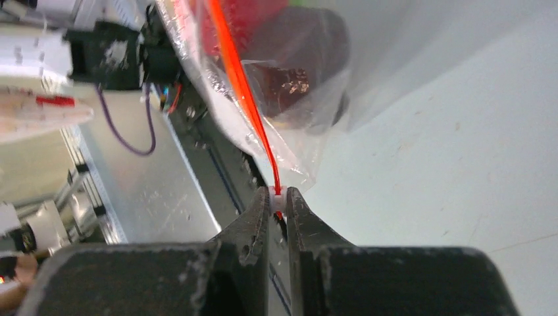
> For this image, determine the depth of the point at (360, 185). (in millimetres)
331 millimetres
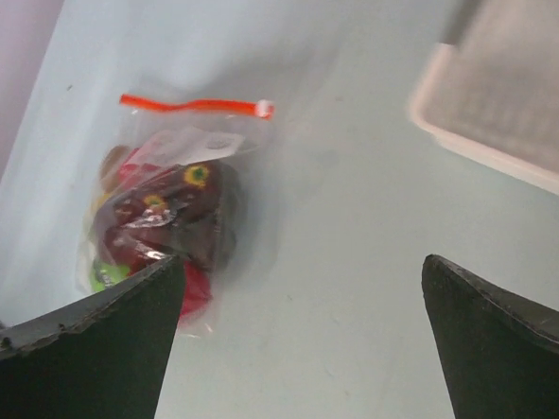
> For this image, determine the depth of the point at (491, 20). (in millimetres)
355 millimetres
